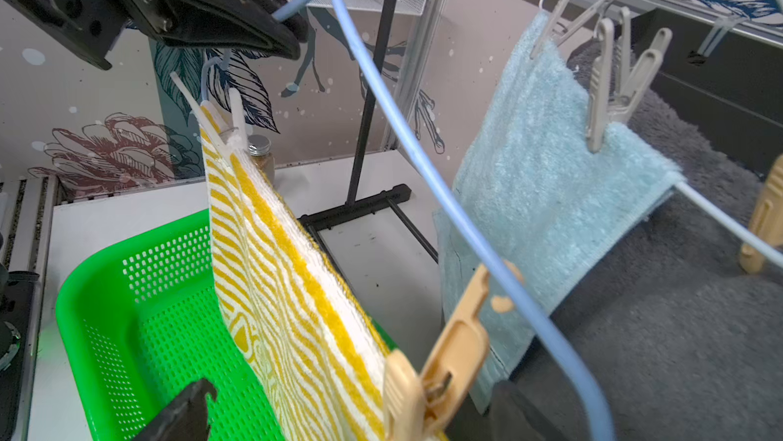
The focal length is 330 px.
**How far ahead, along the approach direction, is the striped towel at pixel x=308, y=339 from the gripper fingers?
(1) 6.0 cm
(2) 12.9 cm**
1

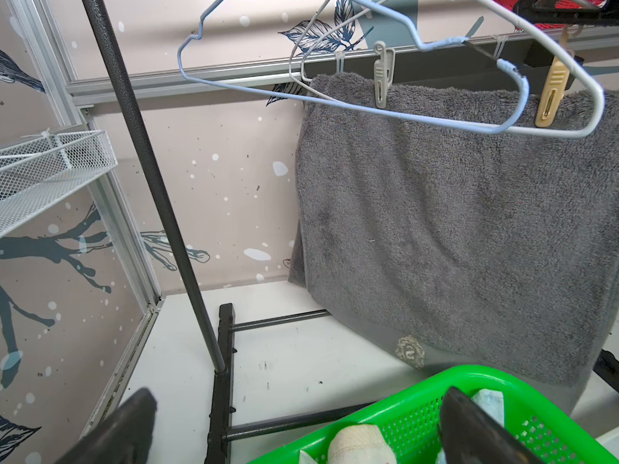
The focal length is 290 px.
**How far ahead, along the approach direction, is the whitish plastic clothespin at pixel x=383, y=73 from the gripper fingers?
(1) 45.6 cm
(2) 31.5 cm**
2

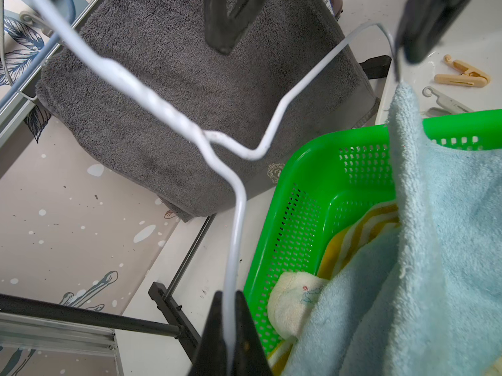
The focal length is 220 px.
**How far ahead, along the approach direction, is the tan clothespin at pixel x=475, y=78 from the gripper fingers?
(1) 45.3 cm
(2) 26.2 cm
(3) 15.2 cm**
2

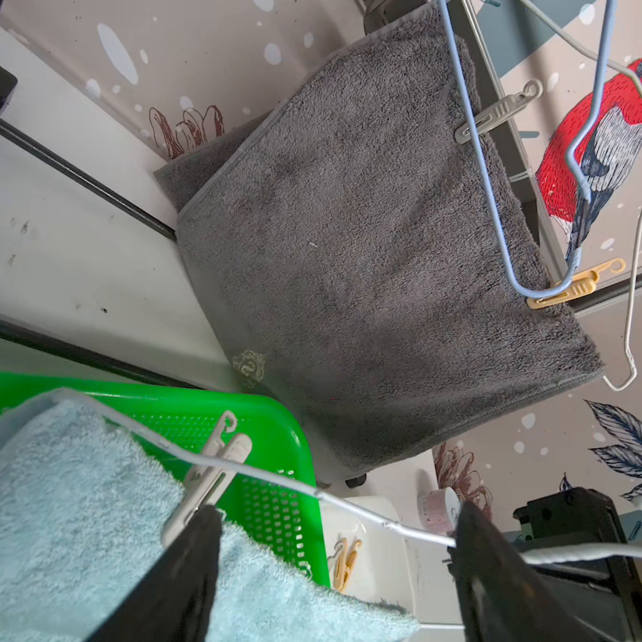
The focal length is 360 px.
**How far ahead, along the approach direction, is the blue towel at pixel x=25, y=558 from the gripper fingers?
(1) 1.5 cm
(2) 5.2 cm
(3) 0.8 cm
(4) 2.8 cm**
4

